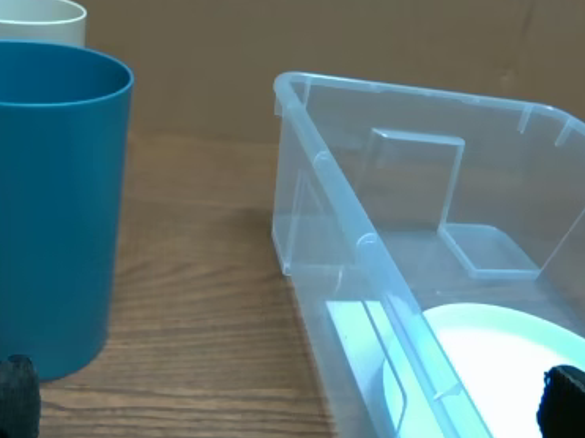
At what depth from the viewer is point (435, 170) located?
476mm

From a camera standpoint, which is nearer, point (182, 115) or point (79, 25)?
point (79, 25)

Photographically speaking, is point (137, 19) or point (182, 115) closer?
point (137, 19)

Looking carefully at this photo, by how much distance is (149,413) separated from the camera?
0.282 meters

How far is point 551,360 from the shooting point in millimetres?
341

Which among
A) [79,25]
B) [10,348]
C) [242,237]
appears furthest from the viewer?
[242,237]

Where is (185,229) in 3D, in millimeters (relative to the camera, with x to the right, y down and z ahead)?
(-91, 8, 439)

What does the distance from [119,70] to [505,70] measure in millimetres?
516

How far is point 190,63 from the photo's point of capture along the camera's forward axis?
0.565m

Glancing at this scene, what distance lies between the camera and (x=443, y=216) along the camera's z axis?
502mm

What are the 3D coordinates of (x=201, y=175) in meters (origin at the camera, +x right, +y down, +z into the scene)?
(-0.094, -0.045, 0.524)

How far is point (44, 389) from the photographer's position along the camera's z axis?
0.282m

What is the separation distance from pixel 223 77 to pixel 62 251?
1.249 ft

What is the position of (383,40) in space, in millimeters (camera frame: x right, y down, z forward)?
(104, -204, 577)

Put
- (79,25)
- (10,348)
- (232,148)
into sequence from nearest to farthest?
1. (10,348)
2. (79,25)
3. (232,148)

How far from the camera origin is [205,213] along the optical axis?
464 mm

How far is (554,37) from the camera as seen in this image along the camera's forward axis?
60.0 centimetres

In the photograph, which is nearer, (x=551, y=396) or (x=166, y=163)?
(x=551, y=396)

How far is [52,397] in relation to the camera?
27.8cm

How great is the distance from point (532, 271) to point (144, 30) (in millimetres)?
457

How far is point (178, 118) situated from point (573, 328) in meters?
0.453

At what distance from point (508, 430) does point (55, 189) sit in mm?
272

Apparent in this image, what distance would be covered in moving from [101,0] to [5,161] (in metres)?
0.381
